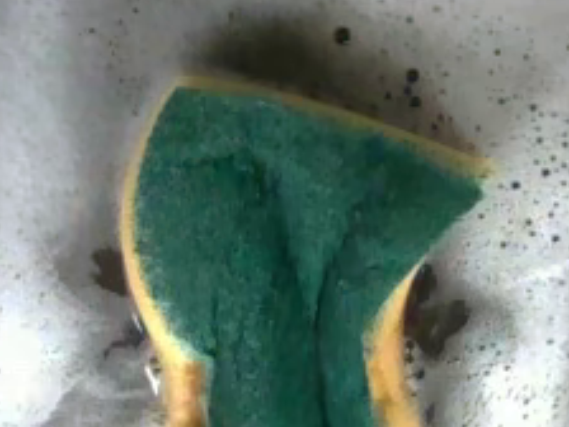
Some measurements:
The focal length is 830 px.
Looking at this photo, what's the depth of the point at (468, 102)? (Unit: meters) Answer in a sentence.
The point at (468, 102) has a depth from the camera of 0.185 m.
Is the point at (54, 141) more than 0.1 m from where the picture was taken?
Yes.
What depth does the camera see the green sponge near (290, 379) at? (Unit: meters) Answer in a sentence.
In camera coordinates, the green sponge near (290, 379) has a depth of 0.159 m.
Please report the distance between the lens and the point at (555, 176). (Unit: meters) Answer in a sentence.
From the viewpoint of this photo, the point at (555, 176) is 0.186 m away.
